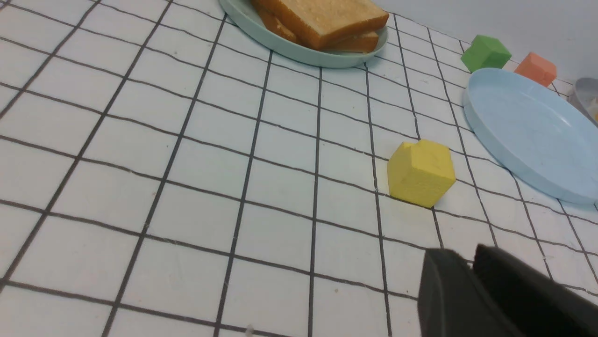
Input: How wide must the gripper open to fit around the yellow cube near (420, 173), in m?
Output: roughly 0.052 m
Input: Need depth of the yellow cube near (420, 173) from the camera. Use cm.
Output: roughly 29.6 cm
